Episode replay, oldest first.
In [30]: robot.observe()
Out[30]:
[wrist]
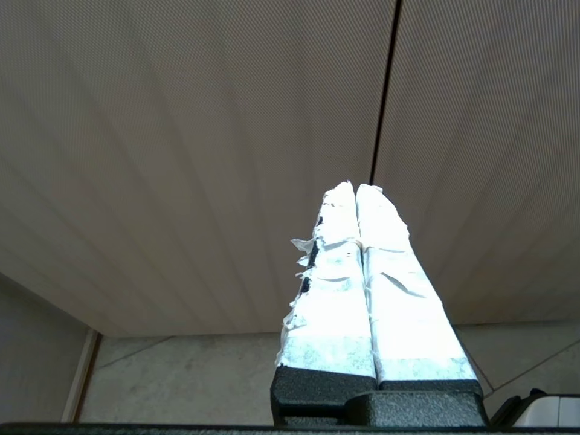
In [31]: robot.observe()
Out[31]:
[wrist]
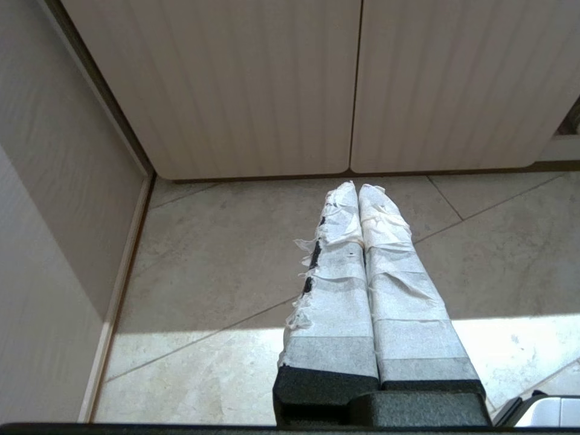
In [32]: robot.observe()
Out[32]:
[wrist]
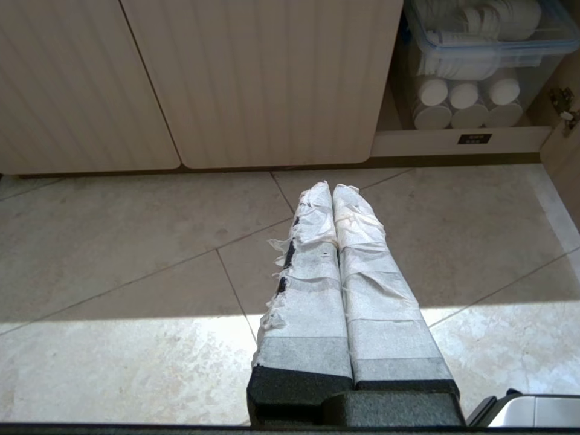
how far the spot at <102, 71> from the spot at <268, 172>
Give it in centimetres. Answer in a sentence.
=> As the crow flies, the spot at <102, 71> to the spot at <268, 172> is 41.3 centimetres.
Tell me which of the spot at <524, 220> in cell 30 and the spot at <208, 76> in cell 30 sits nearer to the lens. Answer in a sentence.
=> Between the spot at <524, 220> in cell 30 and the spot at <208, 76> in cell 30, the lens is nearest to the spot at <208, 76> in cell 30.
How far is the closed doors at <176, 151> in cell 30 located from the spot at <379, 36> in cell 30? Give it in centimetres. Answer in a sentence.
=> distance from the closed doors at <176, 151> in cell 30 to the spot at <379, 36> in cell 30 is roughly 16.7 centimetres
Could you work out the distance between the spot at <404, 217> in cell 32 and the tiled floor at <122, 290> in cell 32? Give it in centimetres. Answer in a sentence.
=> The distance separating the spot at <404, 217> in cell 32 and the tiled floor at <122, 290> in cell 32 is roughly 62.4 centimetres.
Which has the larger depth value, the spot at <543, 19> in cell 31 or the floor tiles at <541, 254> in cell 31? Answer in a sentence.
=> Checking the spot at <543, 19> in cell 31 against the floor tiles at <541, 254> in cell 31, the farther from the camera turns out to be the floor tiles at <541, 254> in cell 31.
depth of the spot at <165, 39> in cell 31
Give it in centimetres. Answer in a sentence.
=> The spot at <165, 39> in cell 31 lies at roughly 62.3 centimetres from the camera.
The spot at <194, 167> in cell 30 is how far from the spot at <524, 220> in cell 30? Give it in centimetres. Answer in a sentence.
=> The segment joining the spot at <524, 220> in cell 30 and the spot at <194, 167> in cell 30 has a length of 31.6 centimetres.
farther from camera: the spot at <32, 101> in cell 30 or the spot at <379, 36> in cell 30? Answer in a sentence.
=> For the spot at <32, 101> in cell 30 versus the spot at <379, 36> in cell 30, the deeper object is the spot at <32, 101> in cell 30.
